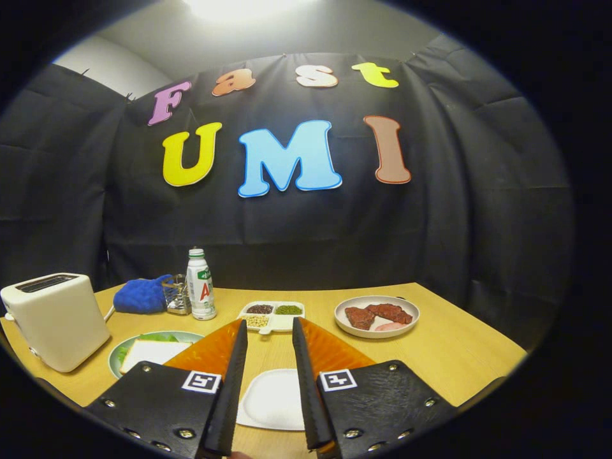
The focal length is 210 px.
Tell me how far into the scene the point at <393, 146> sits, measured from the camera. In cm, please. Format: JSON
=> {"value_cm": 66.3}
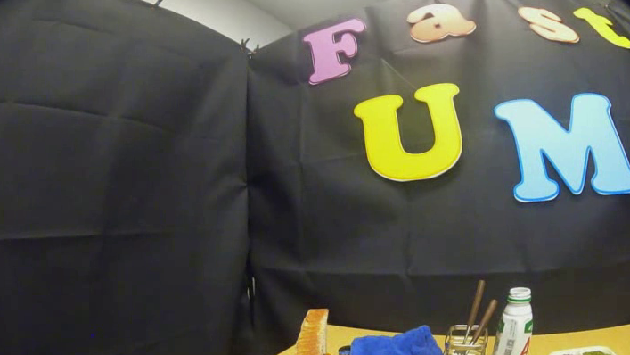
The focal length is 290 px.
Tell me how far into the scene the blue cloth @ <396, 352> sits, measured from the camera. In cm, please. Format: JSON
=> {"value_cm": 41.4}
